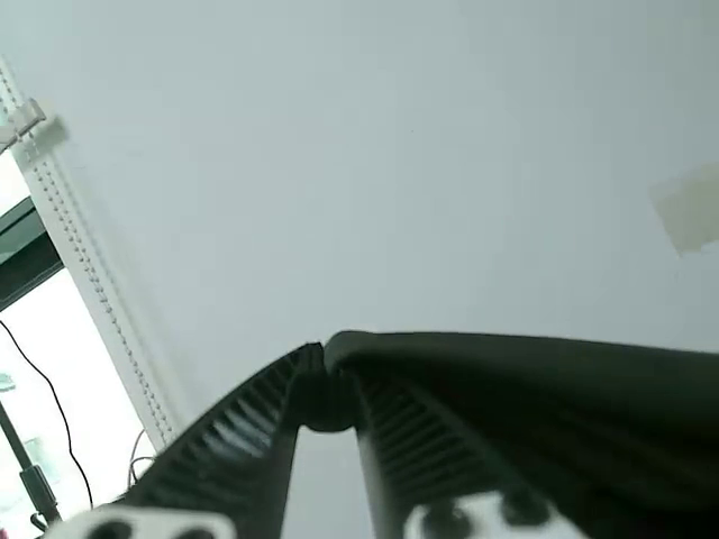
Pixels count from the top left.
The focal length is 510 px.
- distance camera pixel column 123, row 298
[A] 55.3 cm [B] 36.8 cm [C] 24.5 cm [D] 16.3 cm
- [A] 55.3 cm
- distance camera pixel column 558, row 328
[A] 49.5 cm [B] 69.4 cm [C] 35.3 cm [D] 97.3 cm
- [A] 49.5 cm
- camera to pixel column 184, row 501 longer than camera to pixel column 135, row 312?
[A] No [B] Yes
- [A] No
